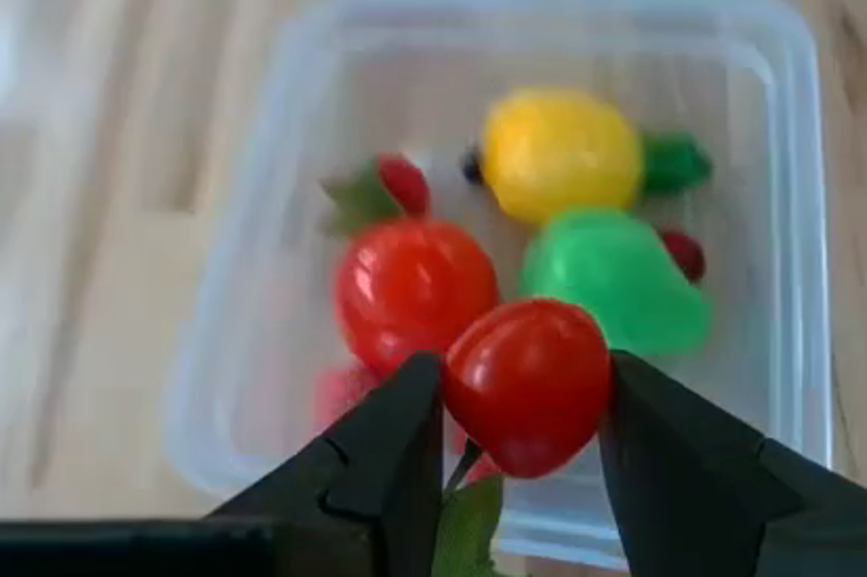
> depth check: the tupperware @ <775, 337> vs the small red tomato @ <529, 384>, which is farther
tupperware
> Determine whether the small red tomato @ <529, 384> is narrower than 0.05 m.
Yes.
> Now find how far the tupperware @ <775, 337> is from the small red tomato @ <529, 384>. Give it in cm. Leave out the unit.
17.3
